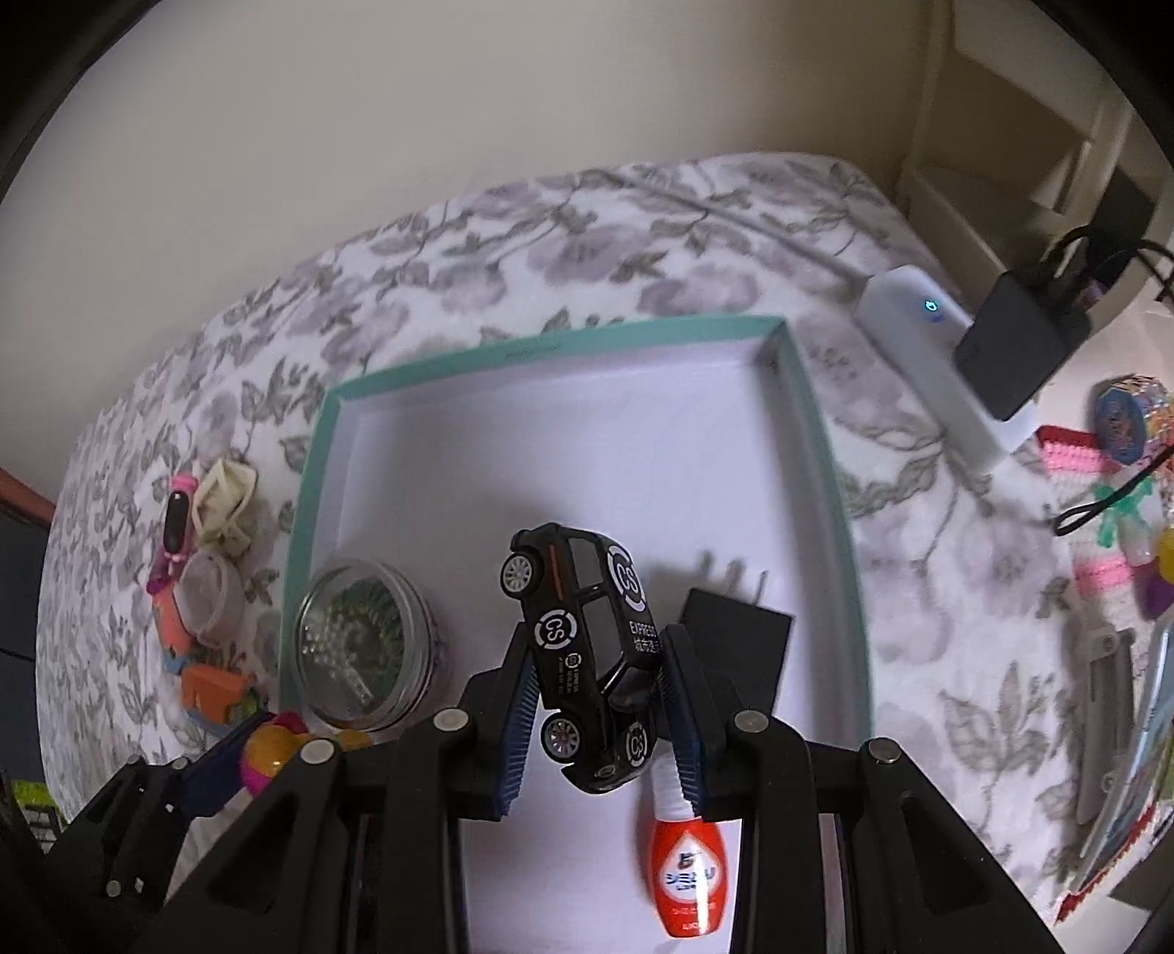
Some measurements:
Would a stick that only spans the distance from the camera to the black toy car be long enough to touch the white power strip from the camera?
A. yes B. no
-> B
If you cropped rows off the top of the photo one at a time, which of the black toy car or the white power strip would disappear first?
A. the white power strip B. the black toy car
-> A
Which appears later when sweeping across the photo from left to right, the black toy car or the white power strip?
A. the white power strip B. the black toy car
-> A
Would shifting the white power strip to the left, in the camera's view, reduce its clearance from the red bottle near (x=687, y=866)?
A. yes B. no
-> A
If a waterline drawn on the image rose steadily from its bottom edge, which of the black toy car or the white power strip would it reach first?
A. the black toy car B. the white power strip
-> A
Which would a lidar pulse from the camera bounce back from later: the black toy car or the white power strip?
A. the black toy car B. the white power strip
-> B
